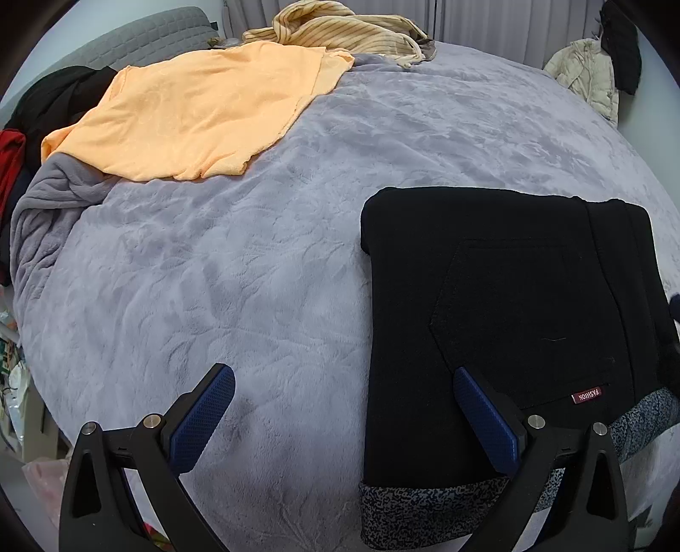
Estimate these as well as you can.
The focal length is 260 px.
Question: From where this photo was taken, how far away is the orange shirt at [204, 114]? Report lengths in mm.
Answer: 320 mm

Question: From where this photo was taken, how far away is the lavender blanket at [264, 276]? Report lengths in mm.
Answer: 177 mm

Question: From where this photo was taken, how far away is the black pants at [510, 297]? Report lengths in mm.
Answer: 114 mm

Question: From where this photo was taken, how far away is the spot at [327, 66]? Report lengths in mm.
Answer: 413 mm

